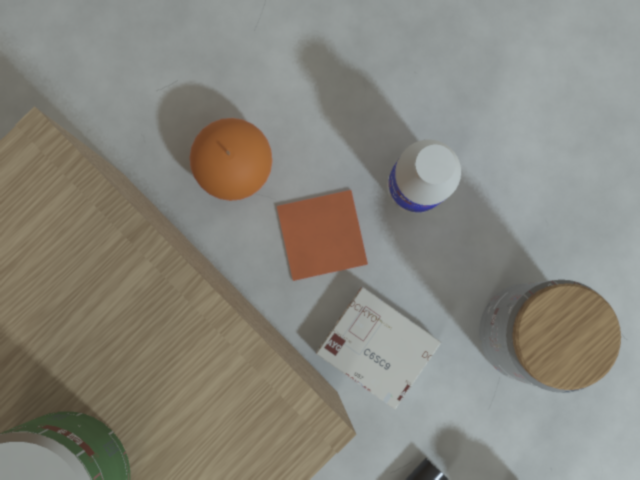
Relative to the camera, the tile at (x=322, y=235) sits at a depth of 36.3 inches.
Measured in 3D, the distance from the spot at pixel (x=441, y=126) to the jar at (x=551, y=334) is 9.4 inches.
In this image, the depth of the box at (x=378, y=347) is roughly 35.3 inches.
Seen from the camera, the spot at pixel (x=446, y=88) lies at a depth of 36.9 inches.
The distance from the camera to the spot at pixel (x=13, y=133) comes out to 24.3 inches.
